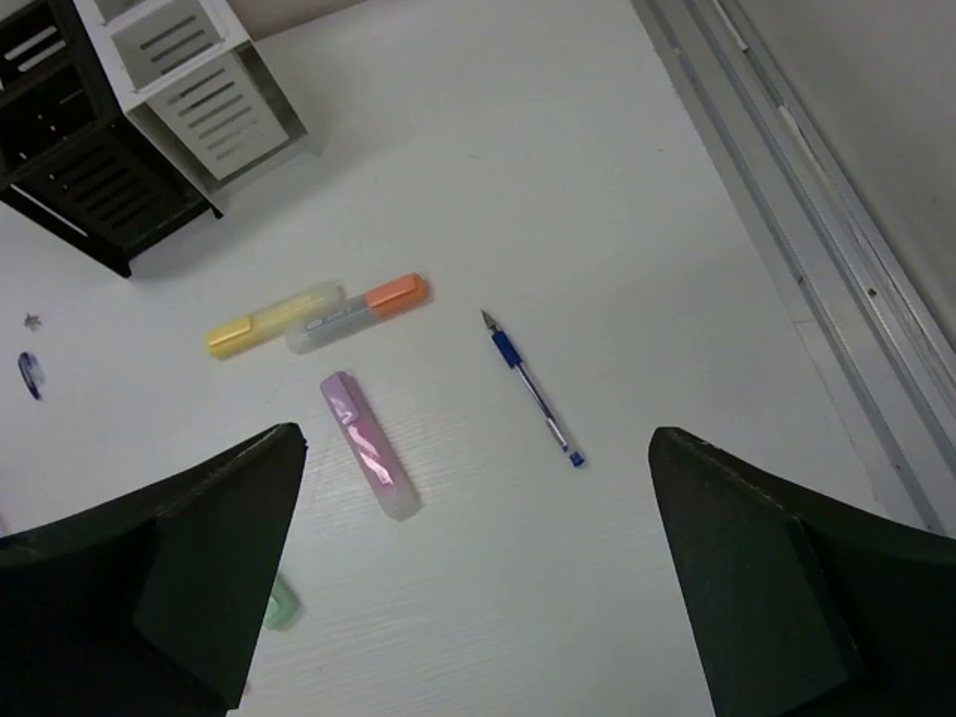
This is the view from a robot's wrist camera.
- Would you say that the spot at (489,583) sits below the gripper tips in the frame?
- yes
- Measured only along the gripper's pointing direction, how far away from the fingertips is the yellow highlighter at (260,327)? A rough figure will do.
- 0.24 m
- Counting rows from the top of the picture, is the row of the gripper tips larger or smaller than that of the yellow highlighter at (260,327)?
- larger
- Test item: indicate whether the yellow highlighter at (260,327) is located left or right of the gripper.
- left
